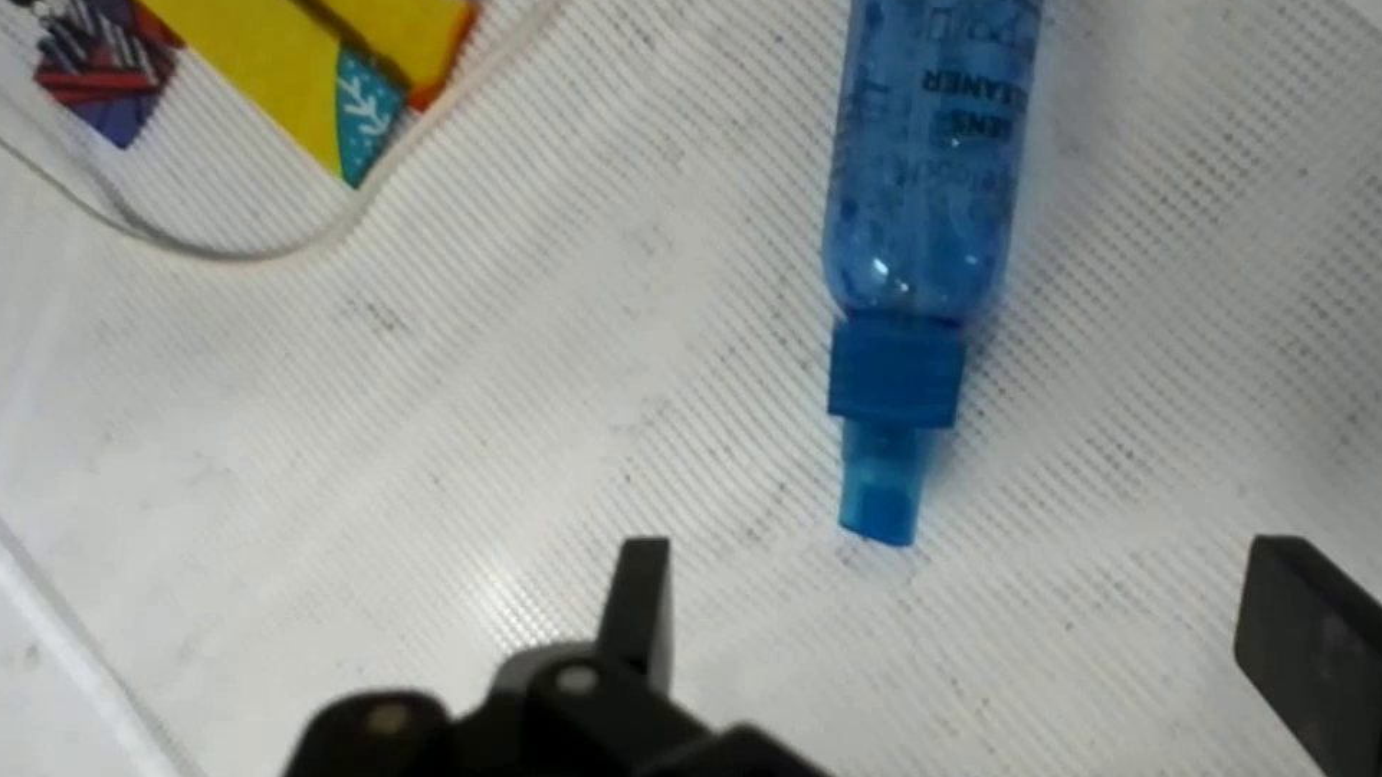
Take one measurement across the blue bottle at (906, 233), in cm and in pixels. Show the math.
Real size ≈ 3.1 cm
Edge pixels: (826, 224), (1007, 246)
Size in pixels = √((1007 − 826)² + (246 − 224)²) = 182 px
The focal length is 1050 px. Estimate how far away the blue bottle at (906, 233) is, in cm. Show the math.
Distance from the camera = focal length × real size / size in pixels = 1050 × 3.1 / 182 = 17.9 cm
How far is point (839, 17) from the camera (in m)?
0.196
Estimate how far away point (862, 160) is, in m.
0.176
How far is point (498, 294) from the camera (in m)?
0.220
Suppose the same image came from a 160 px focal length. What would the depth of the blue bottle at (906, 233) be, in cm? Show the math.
Distance from the camera = focal length × real size / size in pixels = 160 × 3.1 / 182 = 2.7 cm
